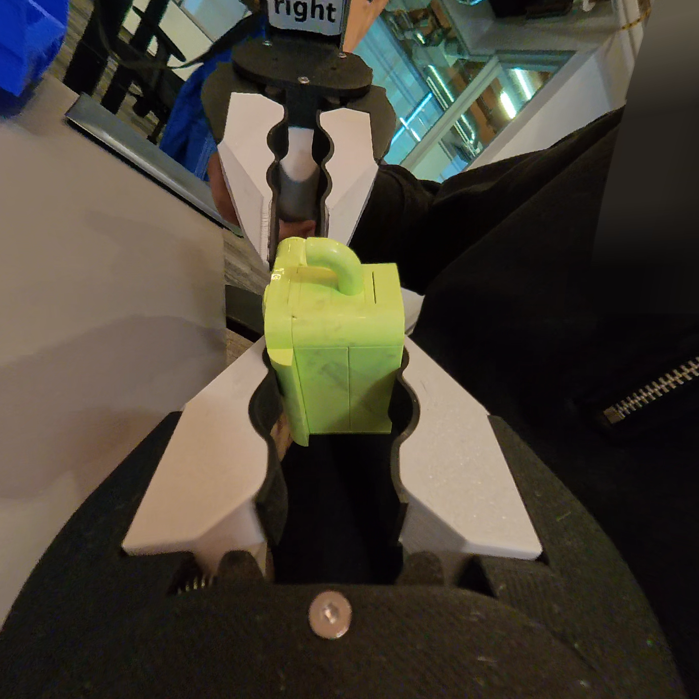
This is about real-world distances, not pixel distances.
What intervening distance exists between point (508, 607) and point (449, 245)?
0.374 metres

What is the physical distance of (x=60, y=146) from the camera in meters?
0.308

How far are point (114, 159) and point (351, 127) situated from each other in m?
0.322

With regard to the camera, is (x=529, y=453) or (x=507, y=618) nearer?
(x=507, y=618)

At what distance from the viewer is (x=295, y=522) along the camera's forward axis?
197 mm

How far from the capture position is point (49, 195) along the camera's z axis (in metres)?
0.249

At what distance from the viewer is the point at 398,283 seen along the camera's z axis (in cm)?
11.2

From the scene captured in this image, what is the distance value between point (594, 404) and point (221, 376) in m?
0.175

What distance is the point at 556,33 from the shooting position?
287.3 centimetres

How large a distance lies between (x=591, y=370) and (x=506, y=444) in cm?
13.5

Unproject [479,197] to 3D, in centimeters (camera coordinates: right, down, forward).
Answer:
(12.4, -14.4, 35.9)

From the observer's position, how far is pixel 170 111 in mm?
1712

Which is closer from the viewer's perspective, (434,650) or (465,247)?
(434,650)

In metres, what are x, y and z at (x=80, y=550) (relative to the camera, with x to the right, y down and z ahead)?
(-0.046, 0.035, 0.058)

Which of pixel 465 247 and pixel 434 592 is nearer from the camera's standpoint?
pixel 434 592

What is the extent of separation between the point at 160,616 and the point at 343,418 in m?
0.085

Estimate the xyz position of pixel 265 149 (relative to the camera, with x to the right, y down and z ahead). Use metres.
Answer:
(-0.035, -0.082, 0.151)

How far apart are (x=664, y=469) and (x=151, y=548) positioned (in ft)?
0.617

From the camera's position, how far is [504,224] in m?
0.288

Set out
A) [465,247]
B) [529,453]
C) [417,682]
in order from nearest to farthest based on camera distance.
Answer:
1. [417,682]
2. [529,453]
3. [465,247]

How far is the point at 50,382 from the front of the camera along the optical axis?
0.153 metres

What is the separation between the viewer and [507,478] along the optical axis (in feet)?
0.245

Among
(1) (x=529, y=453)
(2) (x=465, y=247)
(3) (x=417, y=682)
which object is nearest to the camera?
(3) (x=417, y=682)
